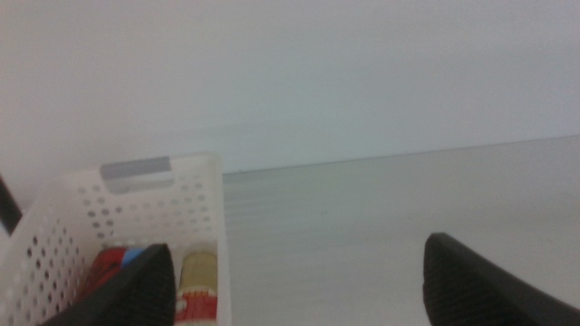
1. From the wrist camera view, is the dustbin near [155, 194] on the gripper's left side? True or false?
true
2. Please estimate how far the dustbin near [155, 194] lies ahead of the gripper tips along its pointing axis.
I'd say 31.1cm.
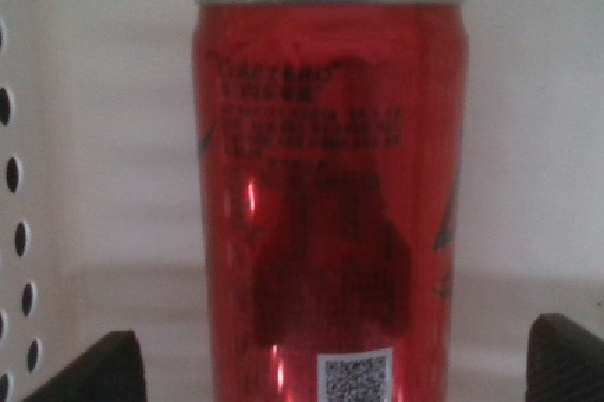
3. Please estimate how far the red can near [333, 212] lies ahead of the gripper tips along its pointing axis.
I'd say 4.2cm.
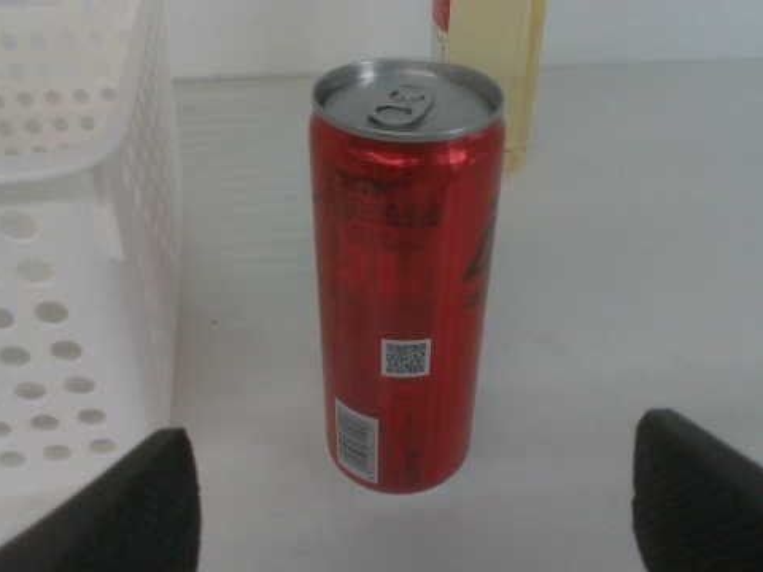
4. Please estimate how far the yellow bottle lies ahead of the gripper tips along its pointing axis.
I'd say 34.0cm.
